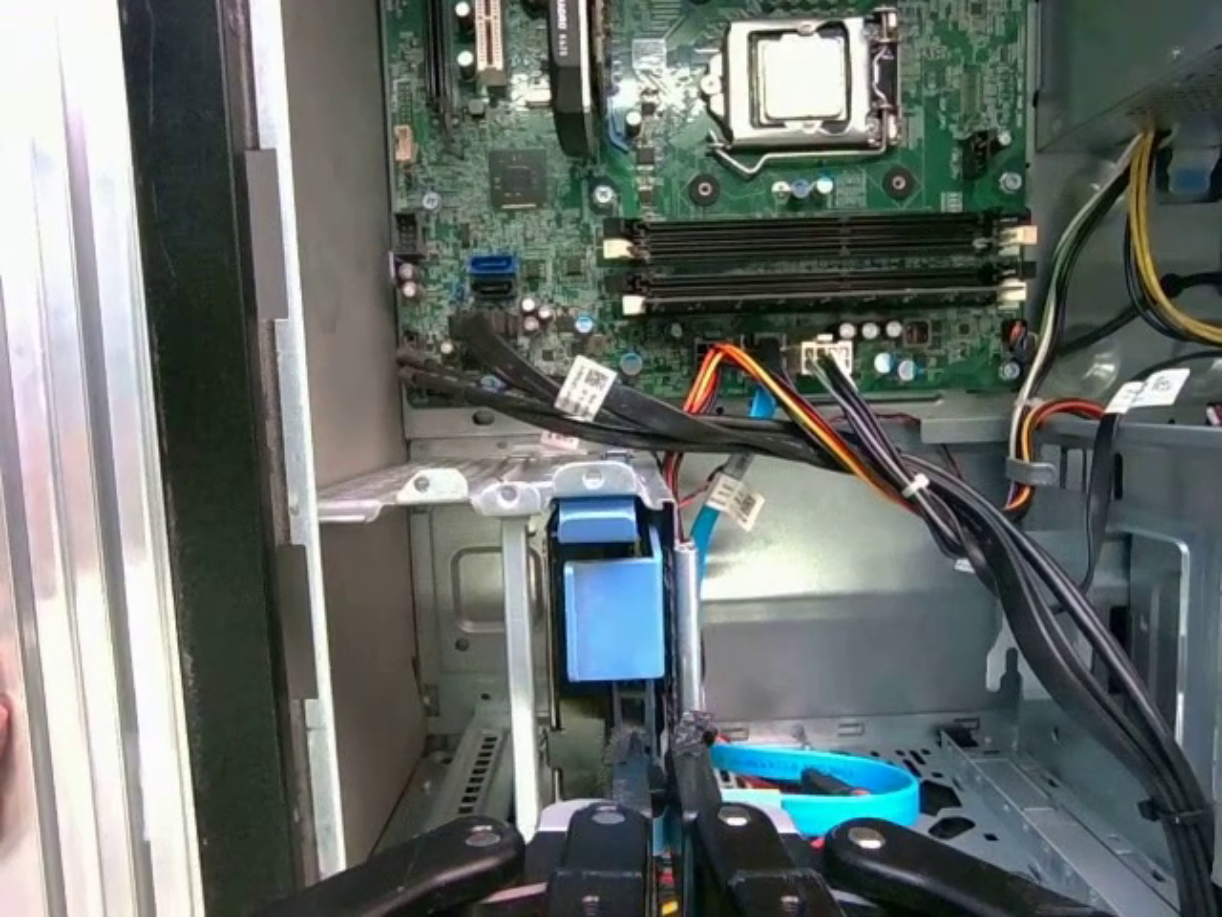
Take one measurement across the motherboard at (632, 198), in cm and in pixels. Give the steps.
Physical span ≈ 24.2 cm
Edges: (394, 198), (1024, 198)
Span in the image = 1024 − 394 = 630 px
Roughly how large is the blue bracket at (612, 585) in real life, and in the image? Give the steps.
Physical span ≈ 3.9 cm
Edges: (605, 499), (620, 678)
Span in the image = √((620 − 605)² + (678 − 499)²) = 180 px
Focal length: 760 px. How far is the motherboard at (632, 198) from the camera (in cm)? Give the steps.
Depth = focal length × physical span / span in the image = 760 × 24.2 / 630 = 29.2 cm
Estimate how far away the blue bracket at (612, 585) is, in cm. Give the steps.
Depth = focal length × physical span / span in the image = 760 × 3.9 / 180 = 16.5 cm
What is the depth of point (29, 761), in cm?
33.0
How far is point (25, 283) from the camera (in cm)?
31.1
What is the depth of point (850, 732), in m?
0.324
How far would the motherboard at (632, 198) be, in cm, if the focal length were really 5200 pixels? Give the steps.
Depth = focal length × physical span / span in the image = 5200 × 24.2 / 630 = 199.7 cm
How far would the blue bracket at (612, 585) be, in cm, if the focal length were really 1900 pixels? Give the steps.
Depth = focal length × physical span / span in the image = 1900 × 3.9 / 180 = 41.2 cm
